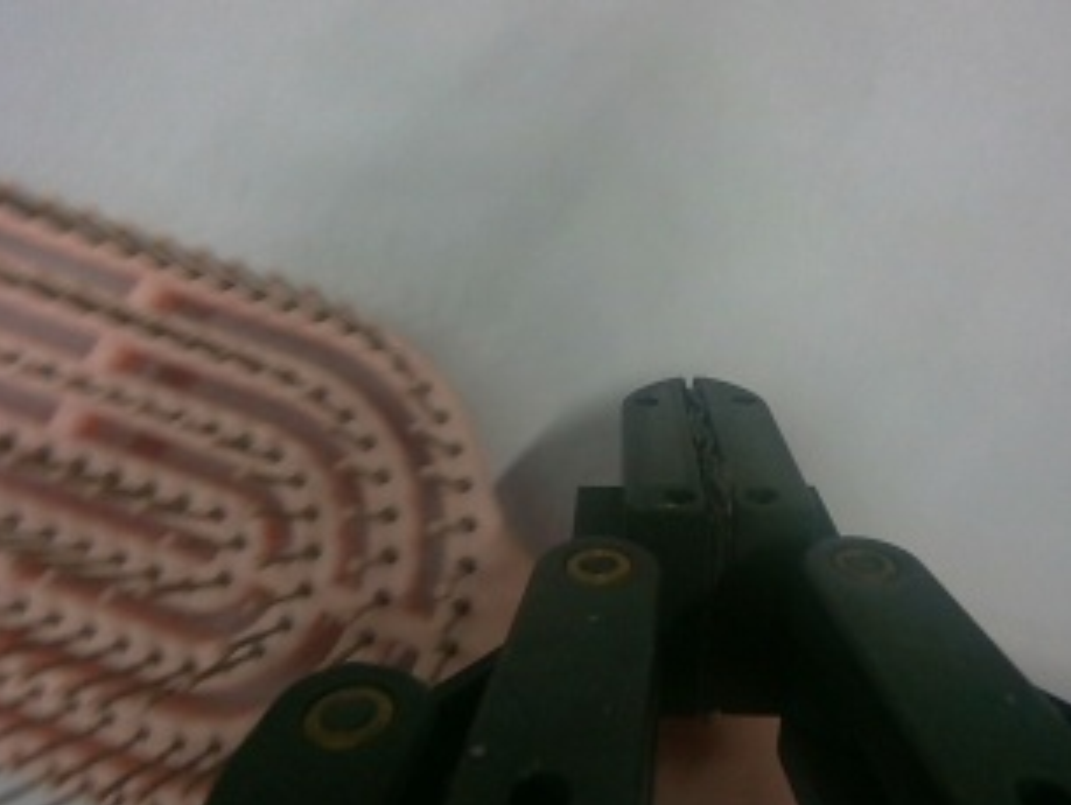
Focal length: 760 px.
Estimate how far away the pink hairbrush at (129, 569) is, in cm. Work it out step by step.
True size: about 7.9 cm
Endpoints: (57, 788), (232, 263)
Size in pixels = sqrt((232 - 57)^2 + (788 - 263)^2) = 553 px
Depth = focal length * true size / size in pixels = 760 * 7.9 / 553 = 10.9 cm
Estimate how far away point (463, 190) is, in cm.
11.9
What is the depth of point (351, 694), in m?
0.059
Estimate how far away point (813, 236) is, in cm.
12.1
